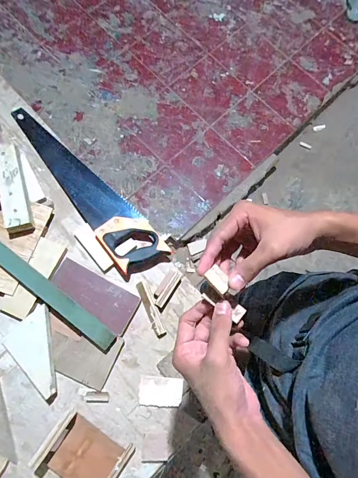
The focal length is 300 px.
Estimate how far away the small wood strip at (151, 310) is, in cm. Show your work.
Edges: (140, 281), (162, 337)
Actual size ≈ 13.2 cm
Size in pixels = √((162 − 140)² + (337 − 281)²) = 60 px
Depth = focal length × actual size ÷ size in pixels = 300 × 13.2 ÷ 60 = 66.0 cm
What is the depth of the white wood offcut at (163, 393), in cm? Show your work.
Edges: (138, 391), (183, 391)
Actual size ≈ 9.3 cm
Size in pixels = 183 − 138 = 45 px
Depth = focal length × actual size ÷ size in pixels = 300 × 9.3 ÷ 45 = 62.0 cm
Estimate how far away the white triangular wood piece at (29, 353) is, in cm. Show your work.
Edges: (38, 304), (49, 403)
Actual size ≈ 20.1 cm
Size in pixels = √((49 − 38)² + (403 − 304)²) = 100 px
Depth = focal length × actual size ÷ size in pixels = 300 × 20.1 ÷ 100 = 60.3 cm
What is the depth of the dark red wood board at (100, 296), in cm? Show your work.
Edges: (53, 275), (132, 320)
Actual size ≈ 19.7 cm
Size in pixels = √((132 − 53)² + (320 − 275)²) = 91 px
Depth = focal length × actual size ÷ size in pixels = 300 × 19.7 ÷ 91 = 64.9 cm
